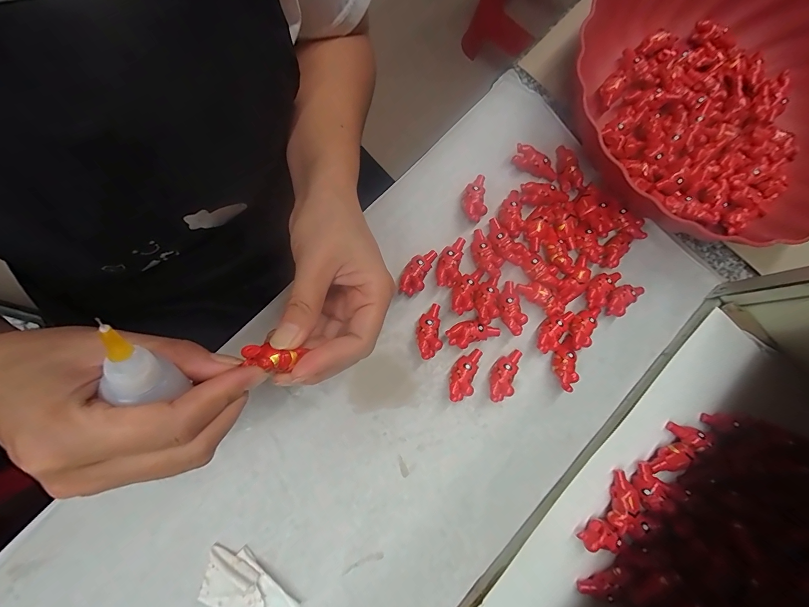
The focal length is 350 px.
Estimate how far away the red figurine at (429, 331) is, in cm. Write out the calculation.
Edge pixels: (427, 310), (430, 358)
Real size ≈ 3.5 cm
Apparent size = sqrt((430 - 427)^2 + (358 - 310)^2) = 48 px
Distance = focal length * real size / apparent size = 350 * 3.5 / 48 = 25.5 cm
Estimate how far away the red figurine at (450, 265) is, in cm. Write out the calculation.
Edge pixels: (457, 238), (450, 287)
Real size ≈ 3.8 cm
Apparent size = sqrt((457 - 450)^2 + (287 - 238)^2) = 49 px
Distance = focal length * real size / apparent size = 350 * 3.8 / 49 = 27.1 cm
